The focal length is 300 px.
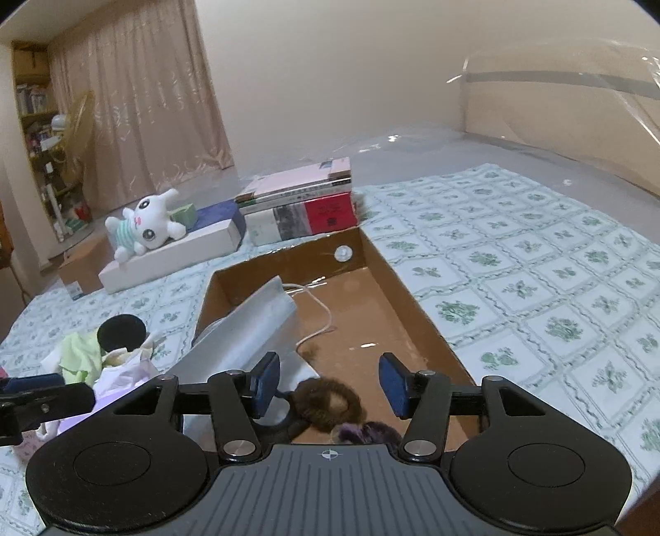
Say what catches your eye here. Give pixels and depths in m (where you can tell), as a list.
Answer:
- bed (536, 268): 0.373 m
- cardboard box (397, 294)
- brown scrunchie (328, 402): 0.236 m

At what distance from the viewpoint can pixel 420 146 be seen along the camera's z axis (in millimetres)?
1160

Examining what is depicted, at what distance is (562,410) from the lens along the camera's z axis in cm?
19.9

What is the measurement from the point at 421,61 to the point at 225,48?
3.100 ft

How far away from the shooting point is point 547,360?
24.7 cm

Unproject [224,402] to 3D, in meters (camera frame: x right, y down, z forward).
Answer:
(-0.028, 0.032, 0.077)

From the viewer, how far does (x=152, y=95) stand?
1.610 metres

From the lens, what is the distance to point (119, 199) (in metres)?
1.926

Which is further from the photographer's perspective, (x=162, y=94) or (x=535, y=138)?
(x=162, y=94)

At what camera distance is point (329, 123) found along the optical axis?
4.298ft

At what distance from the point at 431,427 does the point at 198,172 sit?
229.6 cm

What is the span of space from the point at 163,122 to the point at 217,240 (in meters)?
1.811

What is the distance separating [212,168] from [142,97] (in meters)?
0.800

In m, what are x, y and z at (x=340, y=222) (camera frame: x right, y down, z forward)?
(0.023, -0.122, 0.591)

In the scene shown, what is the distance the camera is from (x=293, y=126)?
1292 mm

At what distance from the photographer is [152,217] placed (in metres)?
0.569

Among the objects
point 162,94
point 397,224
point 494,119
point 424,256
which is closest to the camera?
point 424,256
